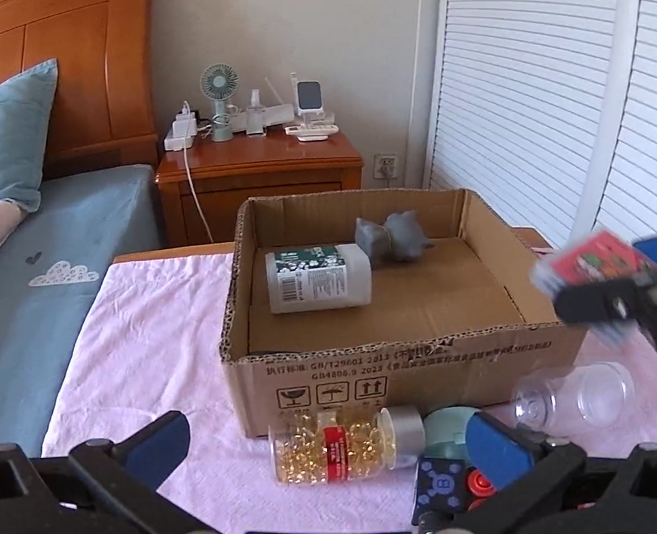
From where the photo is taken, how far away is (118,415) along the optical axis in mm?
283

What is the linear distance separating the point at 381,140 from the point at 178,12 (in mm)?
762

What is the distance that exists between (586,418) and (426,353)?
0.160 meters

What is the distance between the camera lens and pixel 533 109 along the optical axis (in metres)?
0.804

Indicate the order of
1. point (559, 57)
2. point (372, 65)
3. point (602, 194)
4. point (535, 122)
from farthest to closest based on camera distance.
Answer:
point (372, 65), point (535, 122), point (559, 57), point (602, 194)

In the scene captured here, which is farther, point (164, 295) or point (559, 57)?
point (559, 57)

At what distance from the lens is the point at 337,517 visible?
22.5 centimetres

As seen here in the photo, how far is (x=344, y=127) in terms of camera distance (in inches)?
52.43

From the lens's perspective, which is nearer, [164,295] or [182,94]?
[164,295]

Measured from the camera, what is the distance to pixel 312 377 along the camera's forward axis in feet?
0.799

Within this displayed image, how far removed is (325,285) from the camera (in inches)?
13.27

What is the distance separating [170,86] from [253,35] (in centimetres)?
28.0

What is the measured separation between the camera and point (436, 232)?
0.486 m

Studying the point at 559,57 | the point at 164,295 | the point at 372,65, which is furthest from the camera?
the point at 372,65

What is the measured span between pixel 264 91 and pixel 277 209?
89.3 centimetres

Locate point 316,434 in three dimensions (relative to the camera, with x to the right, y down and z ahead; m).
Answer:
(-0.007, 0.102, 0.249)

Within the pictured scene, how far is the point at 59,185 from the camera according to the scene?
911 mm

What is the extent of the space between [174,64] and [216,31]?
151 mm

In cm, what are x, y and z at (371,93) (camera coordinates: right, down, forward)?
(13.4, -55.4, 128.5)

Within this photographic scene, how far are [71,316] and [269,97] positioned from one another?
36.34 inches

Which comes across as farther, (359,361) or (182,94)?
(182,94)

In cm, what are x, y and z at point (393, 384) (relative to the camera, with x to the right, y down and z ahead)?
(4.1, 7.2, 25.7)

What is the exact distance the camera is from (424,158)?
1405 mm
